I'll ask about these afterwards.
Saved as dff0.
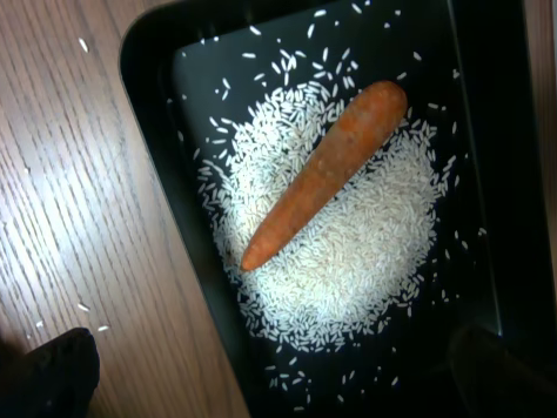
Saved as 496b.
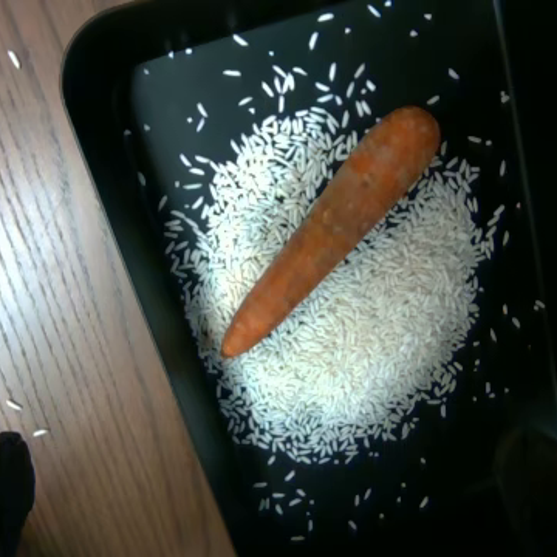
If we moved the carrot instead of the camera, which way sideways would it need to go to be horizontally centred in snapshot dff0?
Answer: left
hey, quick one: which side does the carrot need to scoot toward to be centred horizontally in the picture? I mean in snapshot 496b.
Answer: left
